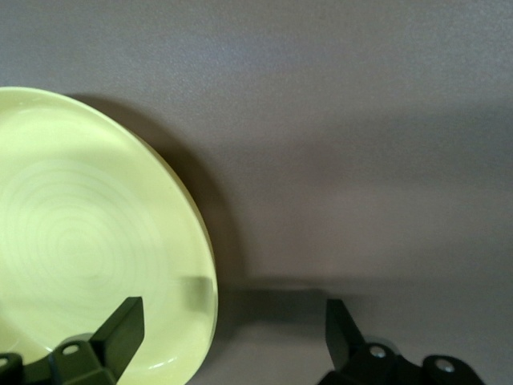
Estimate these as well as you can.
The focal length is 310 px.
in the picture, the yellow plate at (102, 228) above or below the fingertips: above
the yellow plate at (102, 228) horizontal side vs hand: left
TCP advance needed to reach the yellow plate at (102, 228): 1.1 centimeters
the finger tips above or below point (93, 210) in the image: below
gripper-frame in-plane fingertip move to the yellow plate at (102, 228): 7.5 centimeters left and 4.0 centimeters up
